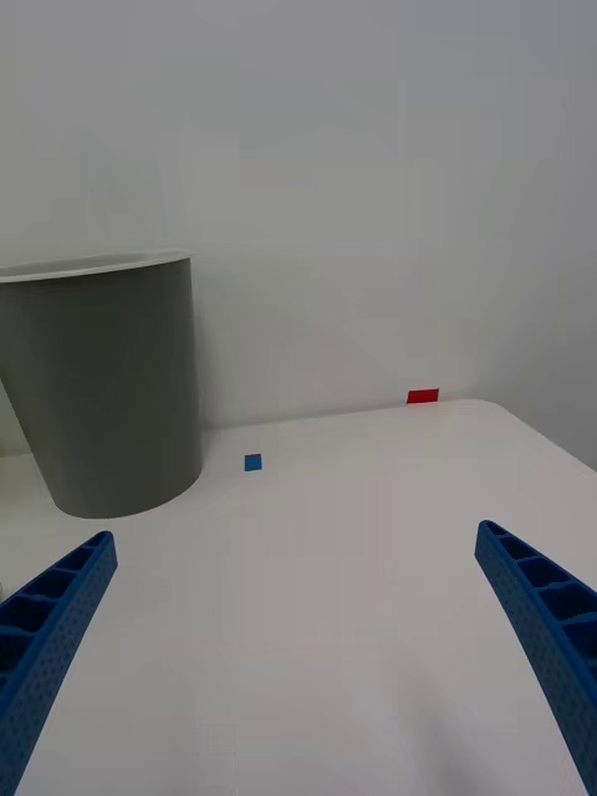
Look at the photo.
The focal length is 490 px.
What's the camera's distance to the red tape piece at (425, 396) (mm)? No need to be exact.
676 millimeters
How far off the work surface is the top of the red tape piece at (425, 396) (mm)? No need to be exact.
16 millimeters
